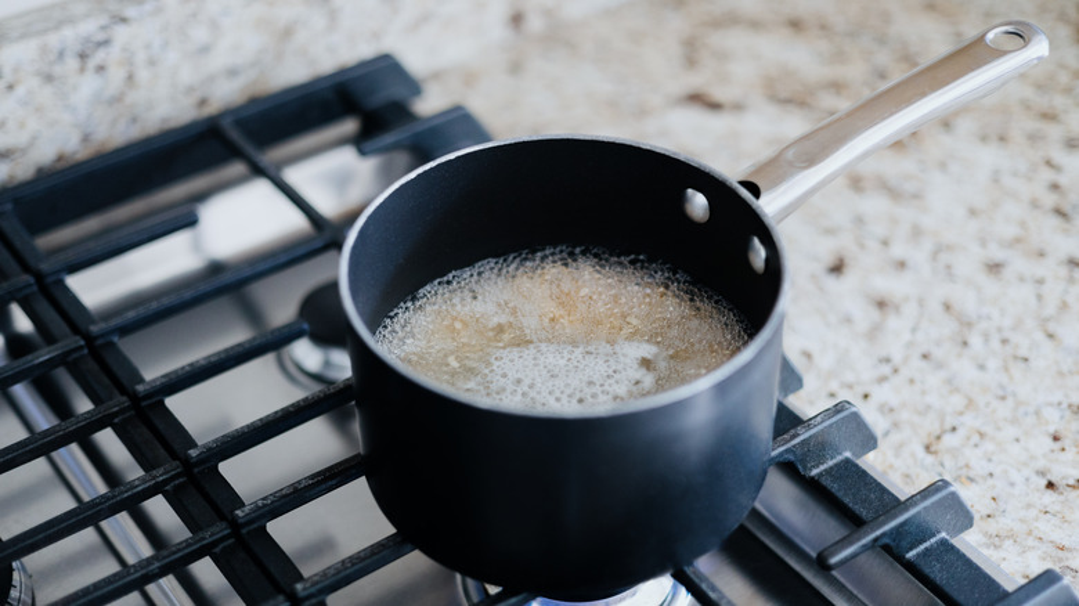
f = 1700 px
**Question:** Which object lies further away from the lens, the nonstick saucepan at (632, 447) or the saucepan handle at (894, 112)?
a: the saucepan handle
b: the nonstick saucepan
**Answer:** a

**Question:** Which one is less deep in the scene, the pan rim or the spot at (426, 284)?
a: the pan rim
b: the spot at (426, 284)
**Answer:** a

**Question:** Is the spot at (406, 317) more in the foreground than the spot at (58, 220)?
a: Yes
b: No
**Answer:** a

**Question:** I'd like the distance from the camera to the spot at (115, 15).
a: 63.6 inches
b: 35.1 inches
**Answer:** b

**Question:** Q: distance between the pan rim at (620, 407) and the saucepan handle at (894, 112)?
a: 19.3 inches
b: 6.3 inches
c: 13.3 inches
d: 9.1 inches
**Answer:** d

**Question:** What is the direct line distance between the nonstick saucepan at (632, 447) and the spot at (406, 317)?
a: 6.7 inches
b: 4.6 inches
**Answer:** a

